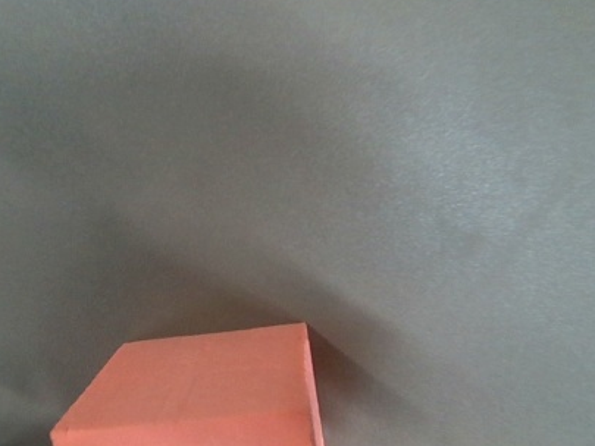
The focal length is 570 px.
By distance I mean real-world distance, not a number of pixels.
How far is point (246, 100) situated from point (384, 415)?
110mm

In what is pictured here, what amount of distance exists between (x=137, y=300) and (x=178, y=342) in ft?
0.065

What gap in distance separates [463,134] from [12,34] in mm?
137

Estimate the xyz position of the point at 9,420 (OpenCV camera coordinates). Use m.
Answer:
(-0.102, 0.070, 0.189)

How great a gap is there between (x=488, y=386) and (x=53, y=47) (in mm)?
171

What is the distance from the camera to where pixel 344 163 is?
0.566 feet

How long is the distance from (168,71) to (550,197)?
0.387 feet

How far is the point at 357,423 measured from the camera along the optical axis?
187mm

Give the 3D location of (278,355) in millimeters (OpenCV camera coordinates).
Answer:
(-5, 37, 158)

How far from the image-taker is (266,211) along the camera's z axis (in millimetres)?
175

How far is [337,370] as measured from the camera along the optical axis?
18.3 centimetres

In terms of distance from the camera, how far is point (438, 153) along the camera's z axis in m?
0.171

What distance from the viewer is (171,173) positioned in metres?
0.174

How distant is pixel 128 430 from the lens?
130 mm

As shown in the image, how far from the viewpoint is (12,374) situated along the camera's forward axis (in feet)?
0.611

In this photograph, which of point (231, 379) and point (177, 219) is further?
point (177, 219)

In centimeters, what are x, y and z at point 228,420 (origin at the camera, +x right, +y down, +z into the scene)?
(-1.6, 4.6, 12.9)

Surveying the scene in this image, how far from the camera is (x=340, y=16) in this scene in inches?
6.51

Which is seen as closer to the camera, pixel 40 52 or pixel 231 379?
pixel 231 379

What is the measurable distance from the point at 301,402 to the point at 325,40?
3.96 inches

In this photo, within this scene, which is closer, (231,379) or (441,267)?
(231,379)
